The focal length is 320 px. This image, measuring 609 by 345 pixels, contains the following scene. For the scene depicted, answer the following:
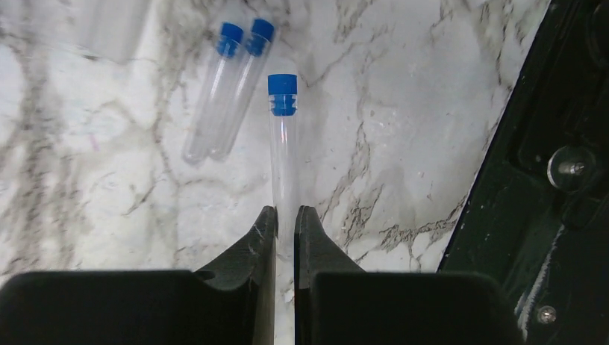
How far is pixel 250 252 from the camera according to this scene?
0.091 m

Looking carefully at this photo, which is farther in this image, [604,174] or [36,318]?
[604,174]

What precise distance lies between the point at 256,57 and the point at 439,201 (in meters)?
0.146

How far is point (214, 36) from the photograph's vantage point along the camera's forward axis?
0.194 metres

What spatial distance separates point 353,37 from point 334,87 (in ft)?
0.106

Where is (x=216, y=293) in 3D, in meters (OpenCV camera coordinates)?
(-0.011, 0.015, 0.039)

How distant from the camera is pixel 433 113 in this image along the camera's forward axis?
201mm

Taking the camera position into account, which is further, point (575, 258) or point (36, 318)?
point (575, 258)

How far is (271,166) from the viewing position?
0.200 m

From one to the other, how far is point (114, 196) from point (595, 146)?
30.0cm

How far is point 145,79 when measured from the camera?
195mm

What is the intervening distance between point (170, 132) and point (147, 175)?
0.098 feet

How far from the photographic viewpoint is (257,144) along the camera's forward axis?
200 millimetres

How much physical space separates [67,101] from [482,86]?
255mm

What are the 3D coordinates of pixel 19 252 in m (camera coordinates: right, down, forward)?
(-0.177, 0.050, 0.200)

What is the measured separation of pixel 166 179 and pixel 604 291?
292 mm

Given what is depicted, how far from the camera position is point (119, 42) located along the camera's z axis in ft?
0.632

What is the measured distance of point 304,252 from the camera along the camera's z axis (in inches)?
3.57

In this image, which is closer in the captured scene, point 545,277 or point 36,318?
point 36,318

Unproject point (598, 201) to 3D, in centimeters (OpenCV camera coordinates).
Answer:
(18.6, 1.8, 20.1)

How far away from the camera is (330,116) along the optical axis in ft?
0.655
